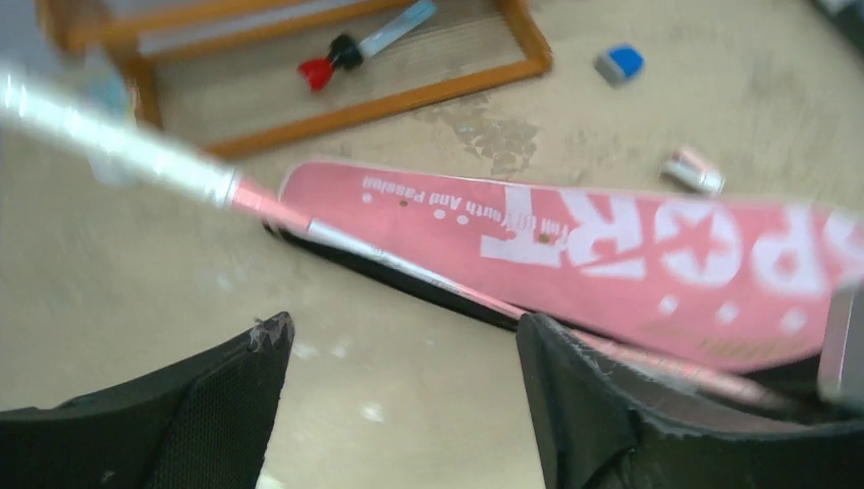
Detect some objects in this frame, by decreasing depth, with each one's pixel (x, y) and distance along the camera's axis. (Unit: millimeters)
1. blue and white eraser: [617, 65]; 566 mm
2. wooden frame: [72, 25]; 412 mm

